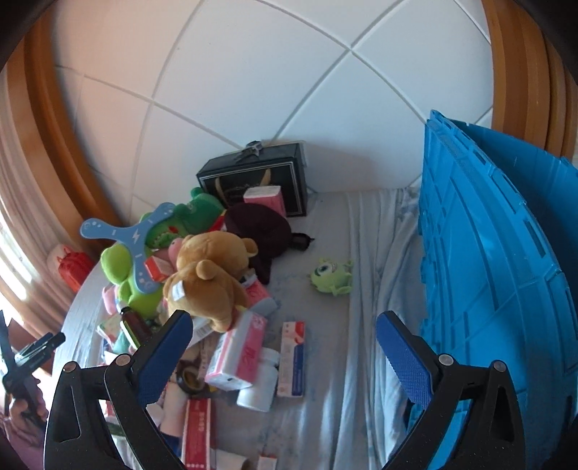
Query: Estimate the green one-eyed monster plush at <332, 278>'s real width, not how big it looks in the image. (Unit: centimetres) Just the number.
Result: 7.9
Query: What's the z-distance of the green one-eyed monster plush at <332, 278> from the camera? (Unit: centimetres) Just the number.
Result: 40.6
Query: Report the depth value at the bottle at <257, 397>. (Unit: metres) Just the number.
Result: 0.269
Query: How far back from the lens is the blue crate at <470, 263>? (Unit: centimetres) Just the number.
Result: 14.2
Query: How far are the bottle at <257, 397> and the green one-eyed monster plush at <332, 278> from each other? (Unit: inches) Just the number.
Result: 9.7
